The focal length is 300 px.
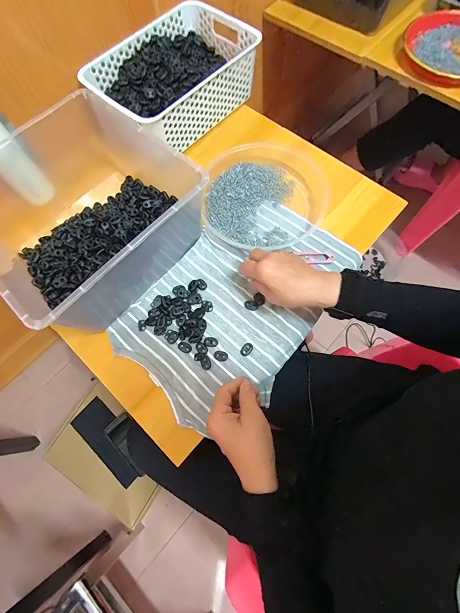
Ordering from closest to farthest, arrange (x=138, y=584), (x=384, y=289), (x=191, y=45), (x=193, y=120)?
1. (x=384, y=289)
2. (x=193, y=120)
3. (x=191, y=45)
4. (x=138, y=584)

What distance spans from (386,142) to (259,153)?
571 mm

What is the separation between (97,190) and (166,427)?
1.551 feet

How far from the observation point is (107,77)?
58.6 centimetres

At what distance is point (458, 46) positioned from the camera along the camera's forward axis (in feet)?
2.251

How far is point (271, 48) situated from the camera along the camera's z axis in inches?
36.35

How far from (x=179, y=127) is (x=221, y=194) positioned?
0.150m

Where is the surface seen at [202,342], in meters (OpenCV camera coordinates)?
(-0.044, 0.058, 0.473)

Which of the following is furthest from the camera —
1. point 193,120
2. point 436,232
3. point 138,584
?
point 436,232

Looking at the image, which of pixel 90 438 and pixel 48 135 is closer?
pixel 48 135

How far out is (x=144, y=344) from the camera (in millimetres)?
476

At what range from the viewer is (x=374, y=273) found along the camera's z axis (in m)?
1.060

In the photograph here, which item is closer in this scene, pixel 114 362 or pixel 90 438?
pixel 114 362

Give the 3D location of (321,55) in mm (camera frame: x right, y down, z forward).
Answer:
(273, -747, 882)

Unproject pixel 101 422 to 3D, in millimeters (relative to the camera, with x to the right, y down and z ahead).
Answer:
(-370, 332, 853)

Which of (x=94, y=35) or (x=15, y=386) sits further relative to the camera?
(x=15, y=386)

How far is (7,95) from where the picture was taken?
500mm

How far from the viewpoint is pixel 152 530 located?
2.774 ft

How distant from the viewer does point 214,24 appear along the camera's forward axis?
62.0cm

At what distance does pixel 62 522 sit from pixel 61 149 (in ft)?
3.083

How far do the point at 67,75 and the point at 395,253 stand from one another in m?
1.056

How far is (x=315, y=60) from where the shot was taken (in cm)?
90.4

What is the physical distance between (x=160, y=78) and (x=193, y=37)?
6.64 inches
